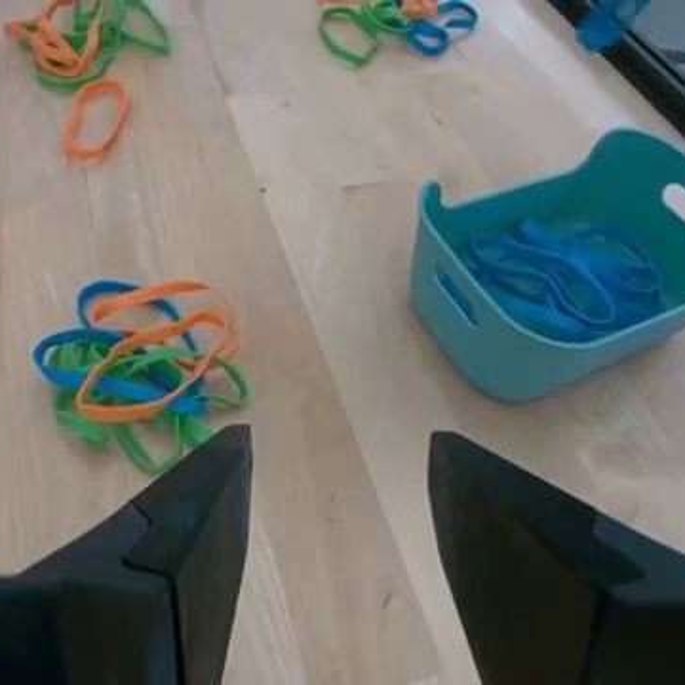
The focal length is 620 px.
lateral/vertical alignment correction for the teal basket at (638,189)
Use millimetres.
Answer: Right by 174 mm and up by 19 mm.
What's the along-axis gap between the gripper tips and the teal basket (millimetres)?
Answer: ~238 mm.
